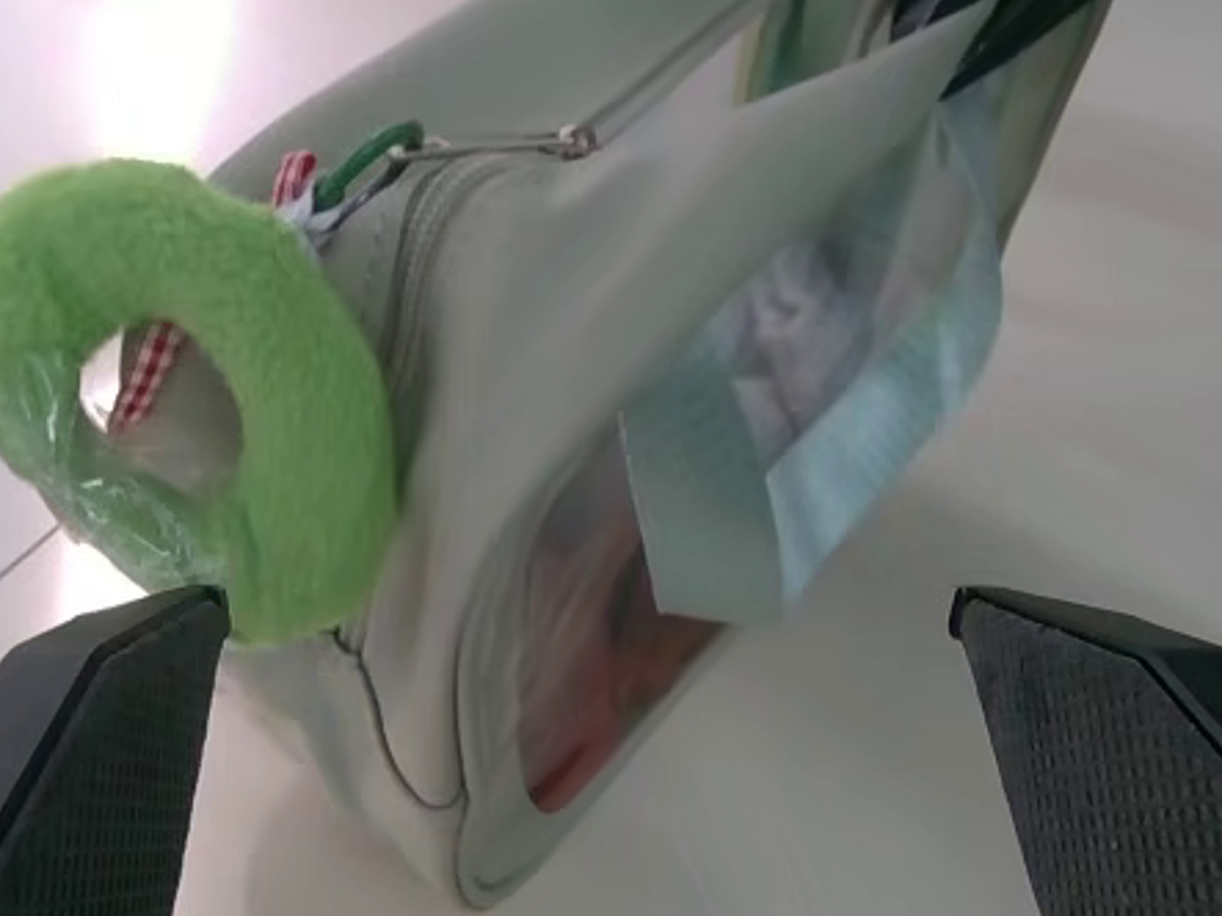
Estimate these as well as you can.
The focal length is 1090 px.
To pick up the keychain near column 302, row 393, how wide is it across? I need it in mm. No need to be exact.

80

